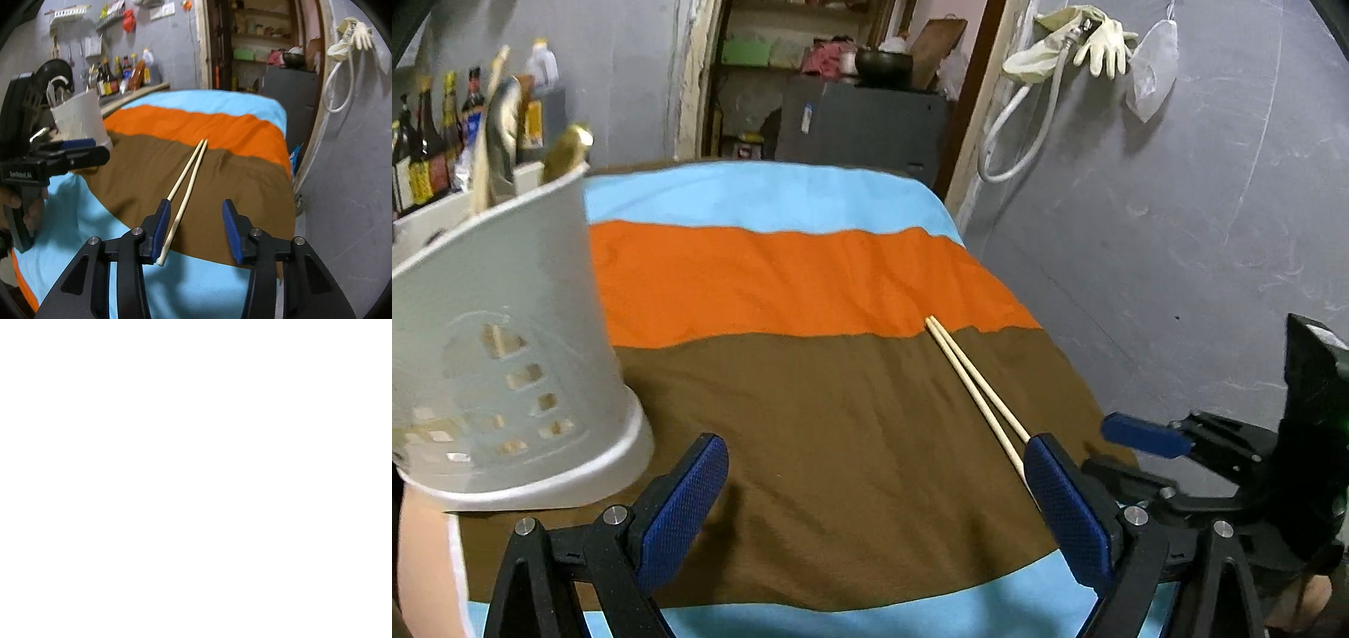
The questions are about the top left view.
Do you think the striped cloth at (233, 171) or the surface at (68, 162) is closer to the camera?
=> the surface at (68, 162)
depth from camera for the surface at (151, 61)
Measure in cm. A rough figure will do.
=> roughly 71 cm
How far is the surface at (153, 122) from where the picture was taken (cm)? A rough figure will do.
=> roughly 34 cm
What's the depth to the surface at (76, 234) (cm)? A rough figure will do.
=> roughly 12 cm
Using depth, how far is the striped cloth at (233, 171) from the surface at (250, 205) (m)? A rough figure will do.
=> roughly 0.05 m
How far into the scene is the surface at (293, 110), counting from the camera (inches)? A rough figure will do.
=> roughly 37 in
